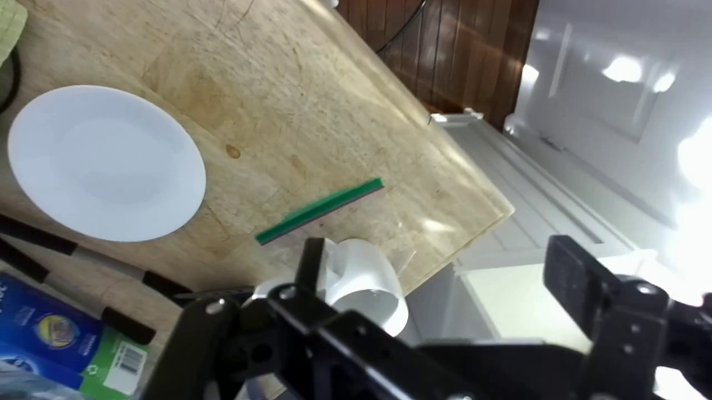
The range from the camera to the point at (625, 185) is 1068mm.
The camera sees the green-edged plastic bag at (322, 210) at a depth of 498mm.
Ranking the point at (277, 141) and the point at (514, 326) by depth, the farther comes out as the point at (514, 326).
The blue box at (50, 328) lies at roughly 472mm from the camera.
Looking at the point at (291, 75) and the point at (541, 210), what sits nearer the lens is the point at (291, 75).
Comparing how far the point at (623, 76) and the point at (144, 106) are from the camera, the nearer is the point at (144, 106).
